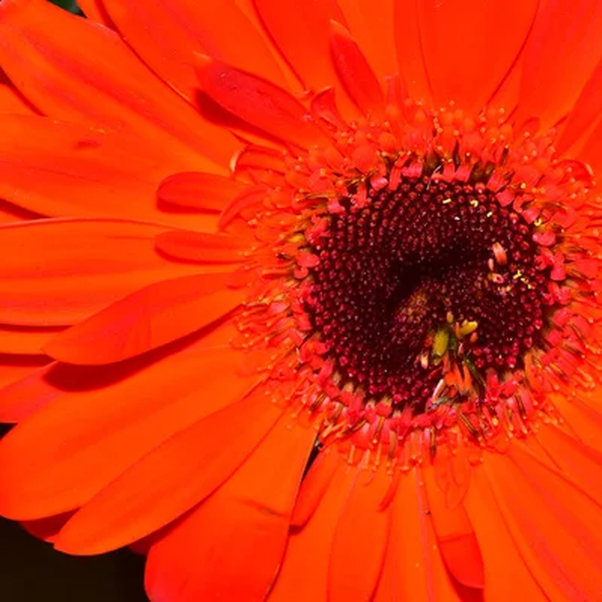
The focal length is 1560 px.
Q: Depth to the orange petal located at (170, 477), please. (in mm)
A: I'd estimate 145 mm.
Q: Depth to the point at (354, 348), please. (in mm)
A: I'd estimate 166 mm.
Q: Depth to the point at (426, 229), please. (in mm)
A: I'd estimate 159 mm.
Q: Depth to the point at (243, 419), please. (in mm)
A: I'd estimate 155 mm.
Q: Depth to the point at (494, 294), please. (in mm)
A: I'd estimate 163 mm.
